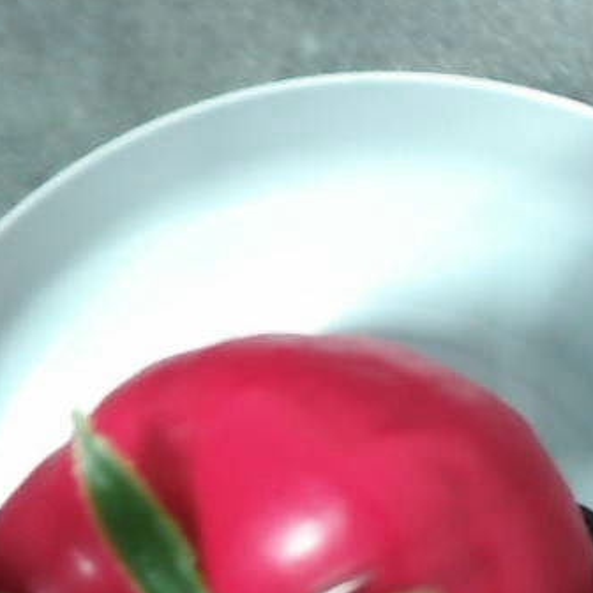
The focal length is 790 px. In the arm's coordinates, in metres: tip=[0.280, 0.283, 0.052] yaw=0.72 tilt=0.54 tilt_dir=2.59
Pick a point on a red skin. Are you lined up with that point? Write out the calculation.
Red skin: pixel (307, 539)
Spot straight below the gripper: (292, 532)
Gap right in the image ≈ 0.010 m
Gap up in the image ≈ 0.004 m
Image right, in the arm's axes = (cos(yaw), sin(yaw)) = (cos(0.72), sin(0.72)) = (0.752, 0.659)
Image up, in the arm's axes = (-sin(yaw), cos(yaw)) = (-0.659, 0.752)
Move = gap right * image right + gap up * image up = 0.010 * (0.752, 0.659) + 0.004 * (-0.659, 0.752) = (0.005, 0.010) m
New position = tip + move = (0.280, 0.283) + (0.005, 0.010) = (0.285, 0.293) m
Length of the move = sqrt(0.005^2 + 0.010^2) = 0.011 m
Lined up (within 0.02 m)? 0.011 < 0.02, so yes
